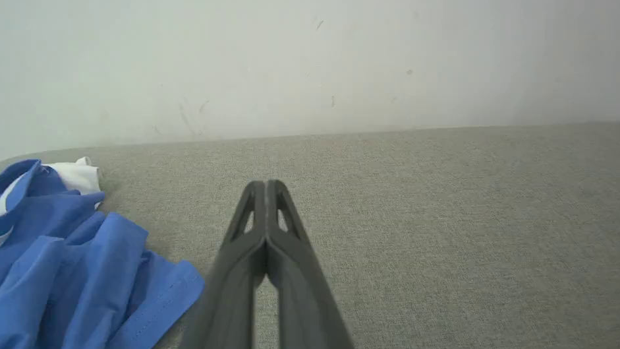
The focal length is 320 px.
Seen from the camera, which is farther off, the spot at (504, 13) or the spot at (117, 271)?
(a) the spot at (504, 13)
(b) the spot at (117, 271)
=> a
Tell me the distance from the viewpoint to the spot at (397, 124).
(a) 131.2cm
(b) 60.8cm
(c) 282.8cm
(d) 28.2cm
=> b
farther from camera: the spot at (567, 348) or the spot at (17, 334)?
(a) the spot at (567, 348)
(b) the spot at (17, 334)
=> a
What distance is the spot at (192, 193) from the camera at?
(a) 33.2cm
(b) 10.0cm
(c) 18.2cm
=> a
